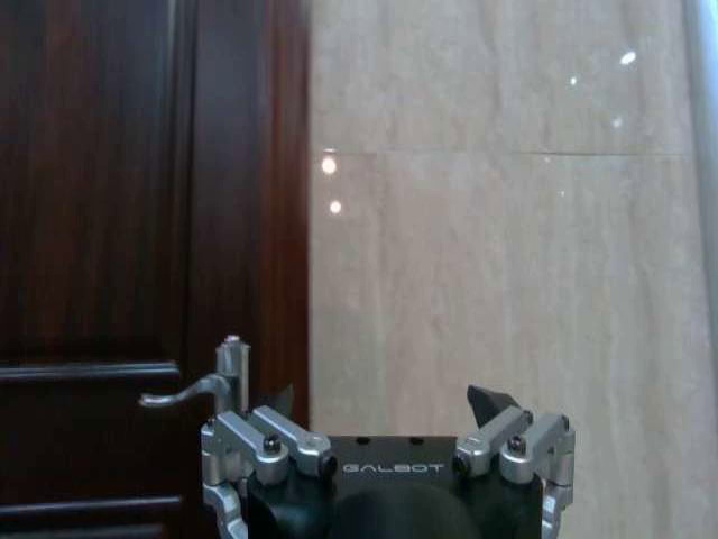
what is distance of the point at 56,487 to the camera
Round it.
Approx. 48 cm
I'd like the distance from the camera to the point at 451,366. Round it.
Approx. 42 cm
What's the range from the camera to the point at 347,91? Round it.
Approx. 45 cm
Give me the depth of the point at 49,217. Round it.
Approx. 51 cm
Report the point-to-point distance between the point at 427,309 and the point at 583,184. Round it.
Approx. 23 cm
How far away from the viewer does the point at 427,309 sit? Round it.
Approx. 43 cm
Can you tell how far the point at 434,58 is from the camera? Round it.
Approx. 46 cm
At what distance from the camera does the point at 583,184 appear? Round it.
Approx. 46 cm
